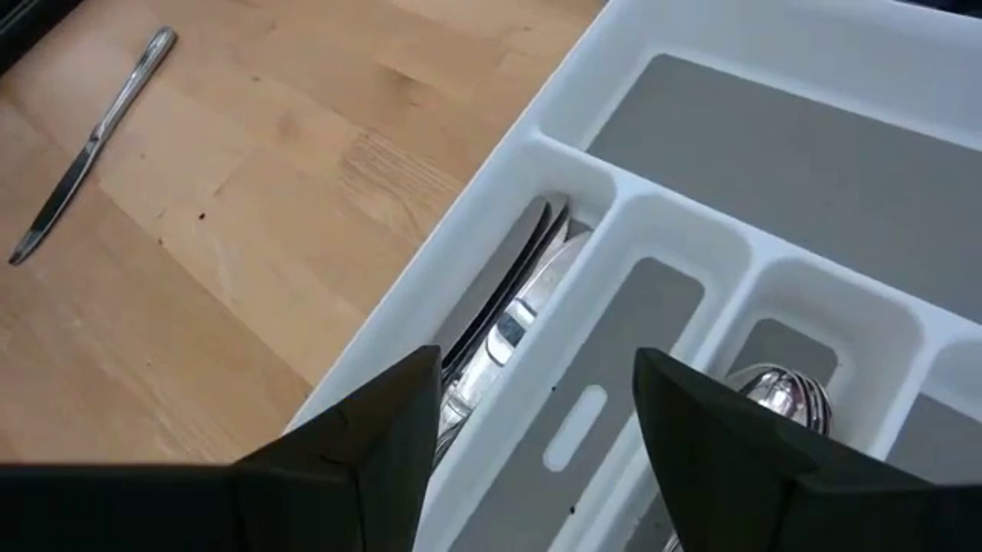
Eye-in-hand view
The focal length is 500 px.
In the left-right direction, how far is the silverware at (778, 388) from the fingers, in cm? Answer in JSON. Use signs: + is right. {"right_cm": 9.1}
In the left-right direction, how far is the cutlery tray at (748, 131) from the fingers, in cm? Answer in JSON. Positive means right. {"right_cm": 12.1}
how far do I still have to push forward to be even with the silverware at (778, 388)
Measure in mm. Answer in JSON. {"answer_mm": 55}
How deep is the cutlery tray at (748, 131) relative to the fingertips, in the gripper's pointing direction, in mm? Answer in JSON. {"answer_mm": 171}
